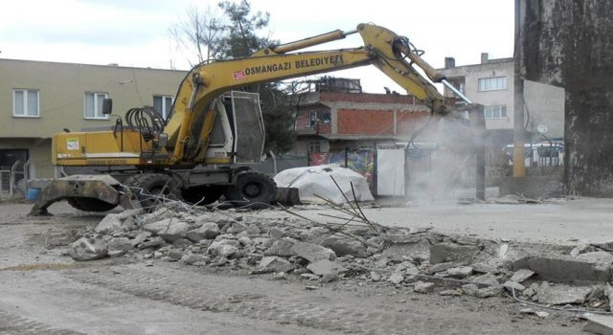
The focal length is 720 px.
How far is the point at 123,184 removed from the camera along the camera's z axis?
16.0 meters

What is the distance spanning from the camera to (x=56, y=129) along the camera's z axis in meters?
30.7

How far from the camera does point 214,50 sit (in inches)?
1690

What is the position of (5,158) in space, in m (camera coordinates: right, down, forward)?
(-12.99, -0.40, 30.97)

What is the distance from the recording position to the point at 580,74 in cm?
1711

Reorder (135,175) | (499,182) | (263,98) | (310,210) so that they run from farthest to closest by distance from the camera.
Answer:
(263,98)
(499,182)
(135,175)
(310,210)

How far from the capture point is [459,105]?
14.3m

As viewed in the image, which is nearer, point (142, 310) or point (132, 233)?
point (142, 310)

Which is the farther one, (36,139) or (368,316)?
(36,139)

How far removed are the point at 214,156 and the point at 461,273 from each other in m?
10.8

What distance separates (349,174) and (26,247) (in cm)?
1243

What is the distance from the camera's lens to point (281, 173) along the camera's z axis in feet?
77.2

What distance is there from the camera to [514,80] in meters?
20.8

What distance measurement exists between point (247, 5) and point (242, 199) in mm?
26208

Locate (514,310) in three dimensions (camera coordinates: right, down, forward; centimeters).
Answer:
(183, 126, 634)

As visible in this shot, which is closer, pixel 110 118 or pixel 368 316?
pixel 368 316

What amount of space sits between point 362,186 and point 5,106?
1606 cm

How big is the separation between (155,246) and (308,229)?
2338mm

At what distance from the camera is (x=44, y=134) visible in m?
30.6

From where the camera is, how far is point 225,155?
17.1 m

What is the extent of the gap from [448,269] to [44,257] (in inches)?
244

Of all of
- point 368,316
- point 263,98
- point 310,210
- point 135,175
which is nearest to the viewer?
point 368,316

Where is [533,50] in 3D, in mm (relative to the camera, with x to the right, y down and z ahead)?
(5652, -2919, 17891)
